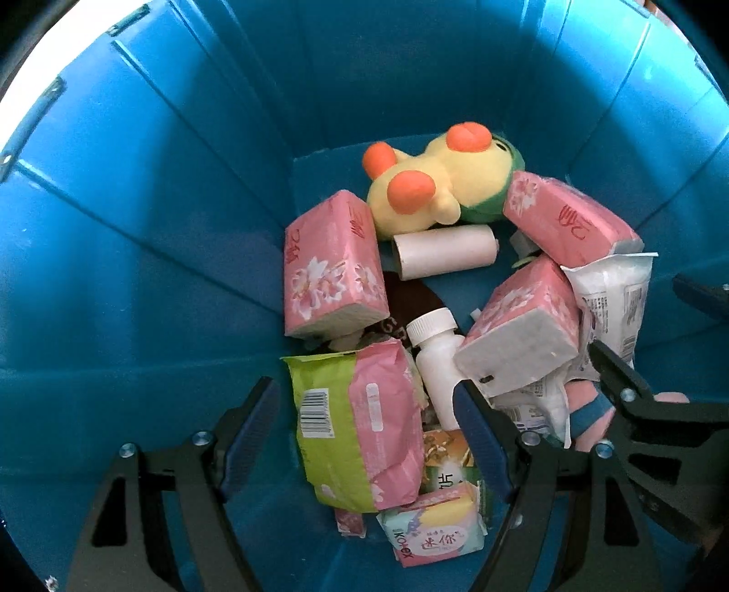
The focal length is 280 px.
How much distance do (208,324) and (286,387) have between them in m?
0.09

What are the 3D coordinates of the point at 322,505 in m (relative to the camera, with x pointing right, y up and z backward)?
(-0.038, -0.192, -0.218)

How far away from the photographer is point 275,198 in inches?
9.92

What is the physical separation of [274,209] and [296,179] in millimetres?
75

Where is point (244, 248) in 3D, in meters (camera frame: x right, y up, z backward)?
(-0.089, 0.043, -0.195)

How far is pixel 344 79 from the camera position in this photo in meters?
0.22

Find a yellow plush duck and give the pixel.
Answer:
(438,182)

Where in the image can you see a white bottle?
(435, 355)

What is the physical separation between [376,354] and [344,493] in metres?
0.12

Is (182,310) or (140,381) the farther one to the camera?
(182,310)

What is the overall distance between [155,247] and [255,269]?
96 mm

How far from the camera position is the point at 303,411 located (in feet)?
0.64

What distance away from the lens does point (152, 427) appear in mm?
93

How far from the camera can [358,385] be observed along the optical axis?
0.19 metres

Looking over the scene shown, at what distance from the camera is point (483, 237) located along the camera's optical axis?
22.6cm

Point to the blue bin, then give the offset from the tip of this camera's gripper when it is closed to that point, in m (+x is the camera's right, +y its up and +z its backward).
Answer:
[160, 228], offset (-0.107, 0.076, 0.014)

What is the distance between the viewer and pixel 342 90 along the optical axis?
0.752 feet

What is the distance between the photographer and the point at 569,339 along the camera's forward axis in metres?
0.13

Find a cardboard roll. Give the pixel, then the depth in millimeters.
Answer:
(444, 251), 228 millimeters

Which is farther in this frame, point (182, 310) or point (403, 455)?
point (403, 455)

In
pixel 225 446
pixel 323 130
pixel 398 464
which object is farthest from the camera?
pixel 323 130
